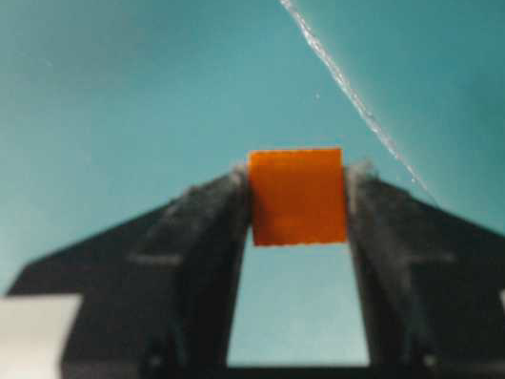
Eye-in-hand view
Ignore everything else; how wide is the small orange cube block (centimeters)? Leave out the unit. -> 2.3
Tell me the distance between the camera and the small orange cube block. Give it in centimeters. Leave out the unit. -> 15.3
